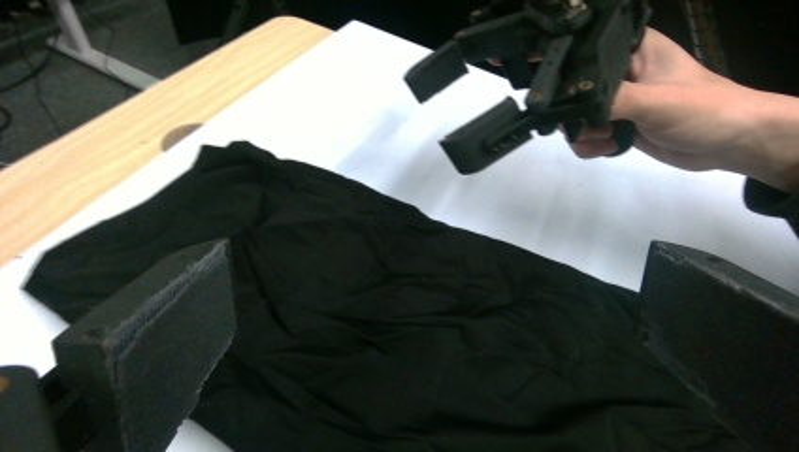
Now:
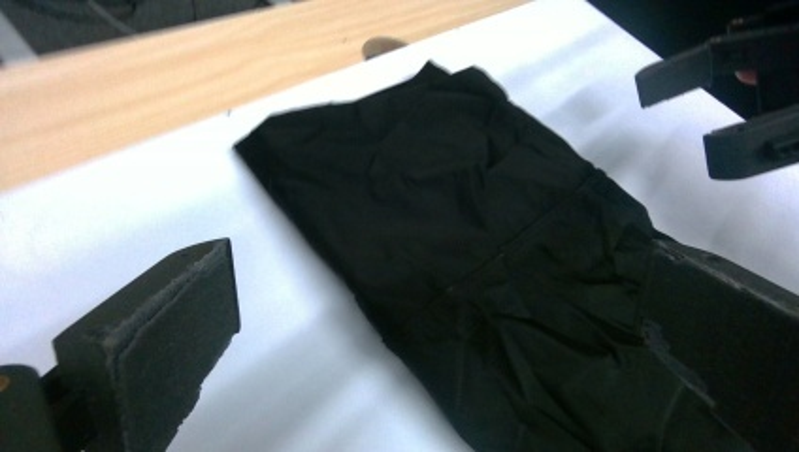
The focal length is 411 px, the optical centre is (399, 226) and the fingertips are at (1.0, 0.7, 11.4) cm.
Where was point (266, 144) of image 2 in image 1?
[45, 279]
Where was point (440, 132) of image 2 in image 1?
[216, 208]
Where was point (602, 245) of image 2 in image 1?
[373, 254]
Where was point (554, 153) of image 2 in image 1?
[325, 189]
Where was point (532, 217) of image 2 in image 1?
[303, 254]
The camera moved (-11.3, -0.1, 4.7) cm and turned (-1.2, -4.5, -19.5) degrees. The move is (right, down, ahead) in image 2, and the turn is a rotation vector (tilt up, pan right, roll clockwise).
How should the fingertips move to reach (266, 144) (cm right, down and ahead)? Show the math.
In image 1: (45, 279)
Lens distortion: small
With the camera's turn undone = (45, 279) rotated by (1.2, 4.5, 19.5) degrees = (101, 159)
Parallax in x = 101 − 266 = -165 px
Pixels from centre = 101 − 399 = -298 px
Depth = (focal length × move right − pixels from centre × move ahead) ÷ parallax = (411 × (-11.3) − (-298) × 4.7) ÷ (-165) = (-4644.3 − (-1400.6)) ÷ (-165) = -3243.7 ÷ (-165) = 19.7 cm
Right of the camera = (x − centre x) × depth ÷ focal length = (266 − 399) × 19.7 ÷ 411 = -6.4 cm
Down from the camera = (y − centre y) × depth ÷ focal length = (144 − 226) × 19.7 ÷ 411 = -3.9 cm
From the fingertips = (right, down, depth) − fingertips = (-6.4, -3.9, 19.7) − (1.0, 0.7, 11.4) = (-7.4, -4.6, 8.3) cm
Is that point where the fingertips would close? no
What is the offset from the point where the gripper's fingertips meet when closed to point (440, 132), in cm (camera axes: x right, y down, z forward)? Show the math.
In image 1: (216, 208)
Lens distortion: small
With the camera's turn undone = (216, 208) rotated by (1.2, 4.5, 19.5) degrees = (270, 147)
Parallax in x = 270 − 440 = -170 px
Pixels from centre = 270 − 399 = -129 px
Depth = (focal length × move right − pixels from centre × move ahead) ÷ parallax = (411 × (-11.3) − (-129) × 4.7) ÷ (-170) = (-4644.3 − (-606.3)) ÷ (-170) = -4038 ÷ (-170) = 23.8 cm
Right of the camera = (x − centre x) × depth ÷ focal length = (440 − 399) × 23.8 ÷ 411 = 2.4 cm
Down from the camera = (y − centre y) × depth ÷ focal length = (132 − 226) × 23.8 ÷ 411 = -5.4 cm
From the fingertips = (right, down, depth) − fingertips = (2.4, -5.4, 23.8) − (1.0, 0.7, 11.4) = (1.4, -6.1, 12.4) cm
Is that point where the fingertips would close? no
